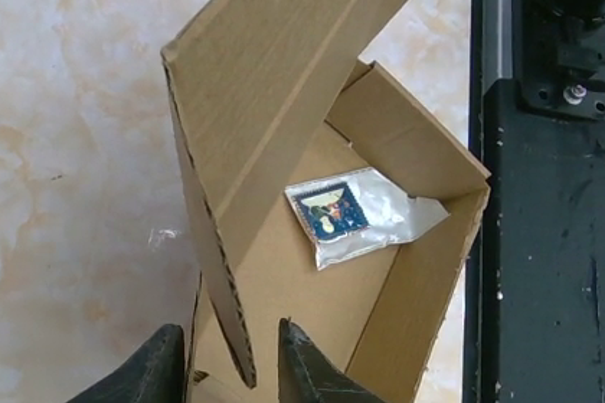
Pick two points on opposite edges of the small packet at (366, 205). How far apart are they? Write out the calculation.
True span ≈ 4.6 cm
Edges: (356, 171), (380, 248)
Span in pixels = sqrt((380 - 356)^2 + (248 - 171)^2) = 81 px
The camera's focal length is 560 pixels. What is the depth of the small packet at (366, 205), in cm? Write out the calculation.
Distance = focal length * true span / span in pixels = 560 * 4.6 / 81 = 31.8 cm
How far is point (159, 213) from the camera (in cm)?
31.8
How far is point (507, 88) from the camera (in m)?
0.372
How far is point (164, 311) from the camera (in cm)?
30.4
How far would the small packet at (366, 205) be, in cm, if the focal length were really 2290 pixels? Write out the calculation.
Distance = focal length * true span / span in pixels = 2290 * 4.6 / 81 = 130.0 cm
